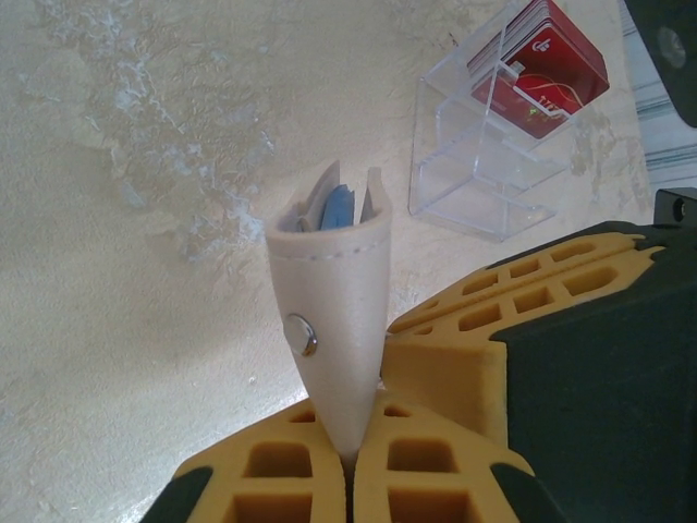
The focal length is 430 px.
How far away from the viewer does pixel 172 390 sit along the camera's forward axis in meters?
0.178

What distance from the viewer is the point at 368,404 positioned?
0.069m

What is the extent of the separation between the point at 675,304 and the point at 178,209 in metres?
0.172

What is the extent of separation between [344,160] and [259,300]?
0.306ft

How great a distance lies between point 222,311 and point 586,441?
0.504 feet

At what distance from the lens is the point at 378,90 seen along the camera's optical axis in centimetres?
26.0

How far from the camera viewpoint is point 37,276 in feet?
0.496

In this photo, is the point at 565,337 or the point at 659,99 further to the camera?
the point at 659,99

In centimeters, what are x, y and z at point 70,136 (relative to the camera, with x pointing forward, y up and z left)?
(15.9, 4.6, 10.4)

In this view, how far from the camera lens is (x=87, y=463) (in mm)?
158

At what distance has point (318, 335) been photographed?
0.201ft

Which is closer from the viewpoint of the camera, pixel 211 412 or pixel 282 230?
pixel 282 230

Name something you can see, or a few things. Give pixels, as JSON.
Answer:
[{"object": "clear acrylic stand", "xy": [469, 184]}]

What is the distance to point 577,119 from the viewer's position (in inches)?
17.11

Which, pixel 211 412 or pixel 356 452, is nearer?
pixel 356 452

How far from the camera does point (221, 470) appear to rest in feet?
0.208

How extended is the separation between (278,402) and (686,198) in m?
0.180

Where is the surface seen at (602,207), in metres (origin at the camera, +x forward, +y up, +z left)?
(0.464, 0.056, -0.285)
